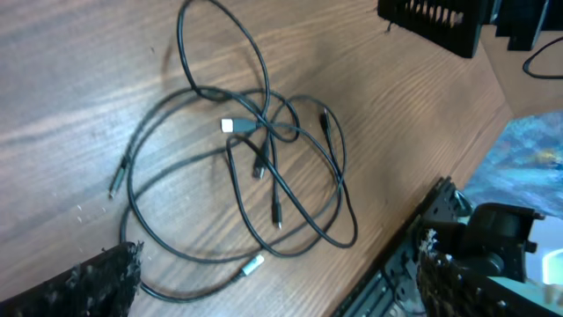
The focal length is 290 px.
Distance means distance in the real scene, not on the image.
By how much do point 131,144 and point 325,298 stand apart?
11.92 inches

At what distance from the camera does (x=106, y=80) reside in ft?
0.94

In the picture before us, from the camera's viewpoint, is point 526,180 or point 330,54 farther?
point 526,180

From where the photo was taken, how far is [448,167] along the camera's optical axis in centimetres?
56.7

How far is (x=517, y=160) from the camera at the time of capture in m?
0.82

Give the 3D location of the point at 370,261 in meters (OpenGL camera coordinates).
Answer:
(0.133, -0.153, -0.428)

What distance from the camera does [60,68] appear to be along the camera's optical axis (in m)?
0.27

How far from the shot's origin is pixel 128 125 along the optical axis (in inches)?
11.45

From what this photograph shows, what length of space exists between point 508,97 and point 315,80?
2.093 ft

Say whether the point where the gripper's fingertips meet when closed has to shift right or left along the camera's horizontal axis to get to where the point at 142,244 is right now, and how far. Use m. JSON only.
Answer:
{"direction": "left", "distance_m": 0.138}

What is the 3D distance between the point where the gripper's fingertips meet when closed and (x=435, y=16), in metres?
0.20

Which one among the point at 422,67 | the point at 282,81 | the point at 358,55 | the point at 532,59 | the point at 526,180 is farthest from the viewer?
the point at 526,180

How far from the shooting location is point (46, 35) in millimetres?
267

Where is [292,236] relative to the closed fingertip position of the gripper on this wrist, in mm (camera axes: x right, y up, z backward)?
(14, -66, -272)

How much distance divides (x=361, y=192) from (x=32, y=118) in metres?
0.40

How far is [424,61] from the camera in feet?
1.91

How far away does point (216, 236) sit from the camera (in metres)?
0.32

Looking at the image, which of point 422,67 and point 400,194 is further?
point 422,67

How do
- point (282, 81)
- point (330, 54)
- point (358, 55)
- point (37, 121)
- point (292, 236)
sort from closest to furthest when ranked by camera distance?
point (37, 121)
point (292, 236)
point (282, 81)
point (330, 54)
point (358, 55)

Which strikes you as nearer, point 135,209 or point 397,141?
point 135,209

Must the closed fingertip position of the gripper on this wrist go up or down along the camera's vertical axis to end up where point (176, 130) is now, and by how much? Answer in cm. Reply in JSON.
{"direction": "up", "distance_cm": 6.5}

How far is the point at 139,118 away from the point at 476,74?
2.450ft

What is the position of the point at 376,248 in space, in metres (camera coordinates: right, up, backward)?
(0.144, -0.138, -0.438)

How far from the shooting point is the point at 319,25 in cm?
44.6

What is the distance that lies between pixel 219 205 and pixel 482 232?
0.32 meters

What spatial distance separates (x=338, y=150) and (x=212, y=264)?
23.5 centimetres

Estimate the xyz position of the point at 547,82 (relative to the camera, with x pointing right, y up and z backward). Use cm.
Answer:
(63.4, 18.3, -67.7)
